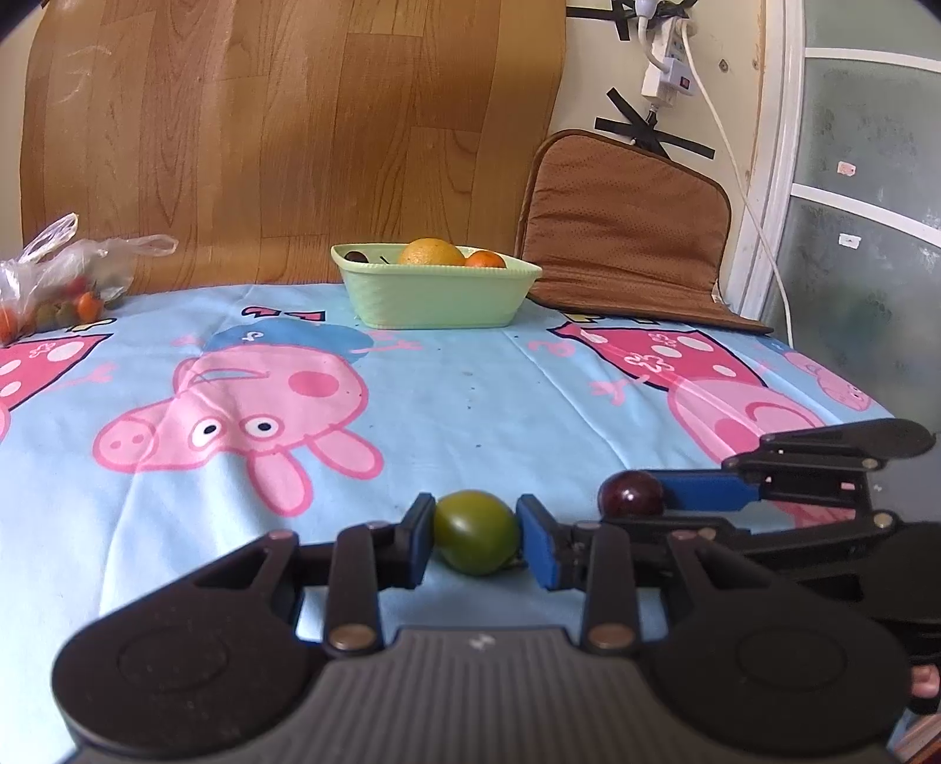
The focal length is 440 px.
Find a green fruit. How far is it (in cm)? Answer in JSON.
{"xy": [475, 532], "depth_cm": 13.9}
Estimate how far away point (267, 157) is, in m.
0.416
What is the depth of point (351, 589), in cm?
7.4
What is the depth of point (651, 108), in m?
0.501
